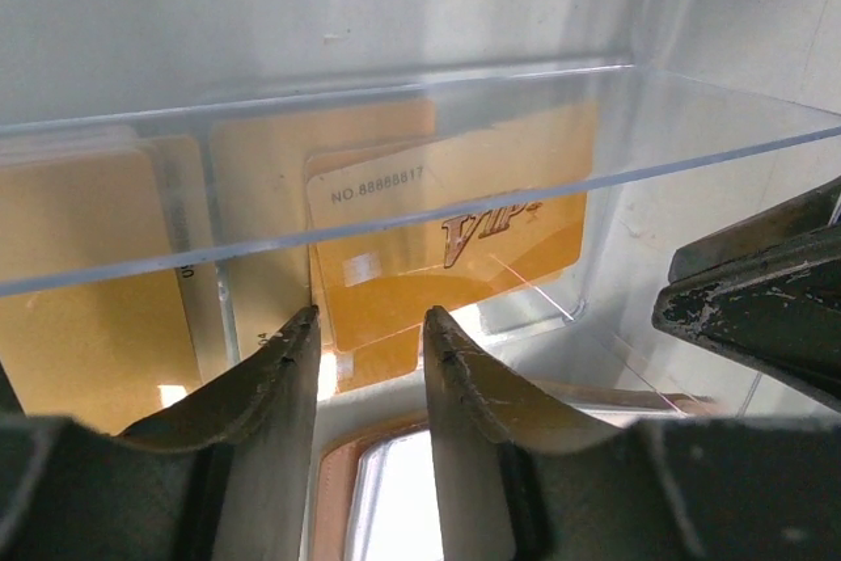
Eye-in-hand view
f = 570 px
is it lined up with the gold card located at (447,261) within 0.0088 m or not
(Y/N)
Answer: N
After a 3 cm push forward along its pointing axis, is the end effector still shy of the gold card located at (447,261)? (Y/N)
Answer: N
